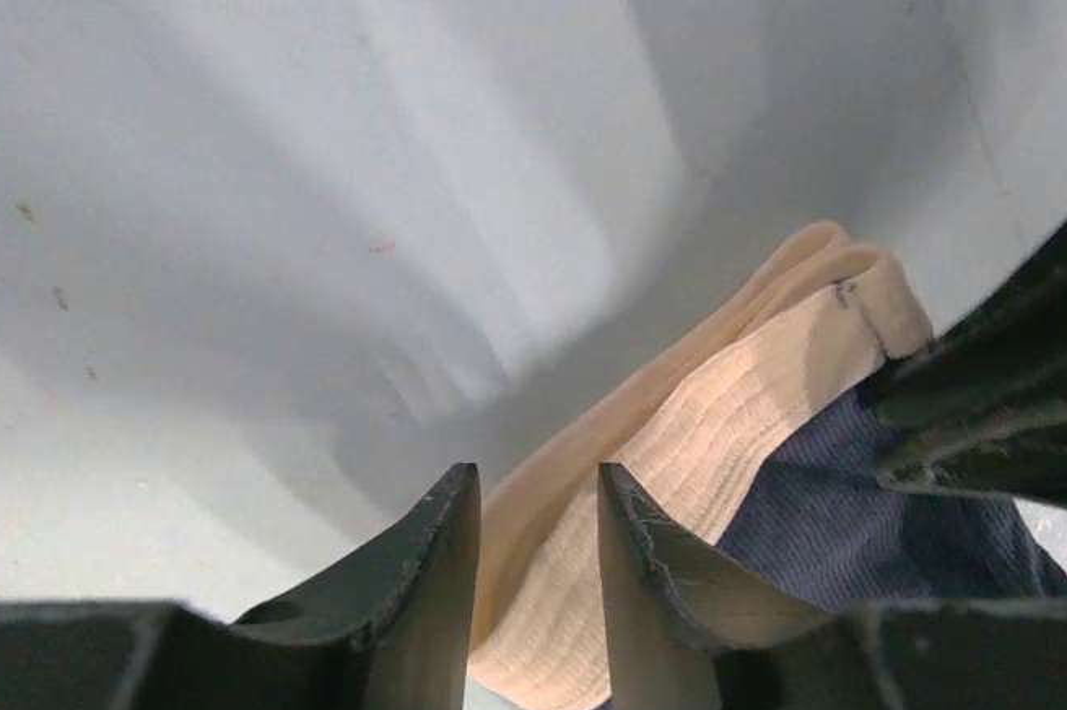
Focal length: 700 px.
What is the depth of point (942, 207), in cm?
18.0
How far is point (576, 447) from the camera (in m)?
0.160
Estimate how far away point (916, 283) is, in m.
0.188
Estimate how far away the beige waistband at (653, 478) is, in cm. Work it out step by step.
Physical size ≈ 12.9 cm
Opposite edges: (476, 678), (861, 246)
Size in the image = √((861 - 476)² + (678 - 246)²) = 579 px
Depth = focal length · physical size / size in the image = 700 · 12.9 / 579 = 15.6 cm
